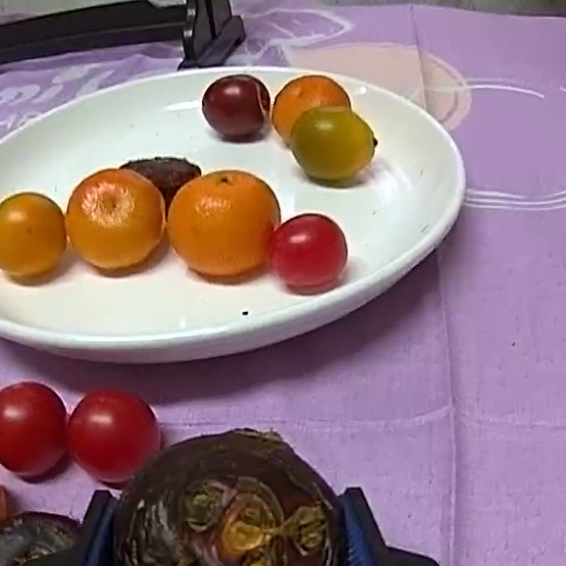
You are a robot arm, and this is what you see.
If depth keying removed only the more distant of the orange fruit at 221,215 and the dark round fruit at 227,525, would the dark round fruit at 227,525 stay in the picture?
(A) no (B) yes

B

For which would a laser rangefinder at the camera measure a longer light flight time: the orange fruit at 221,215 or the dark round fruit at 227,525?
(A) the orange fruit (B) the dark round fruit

A

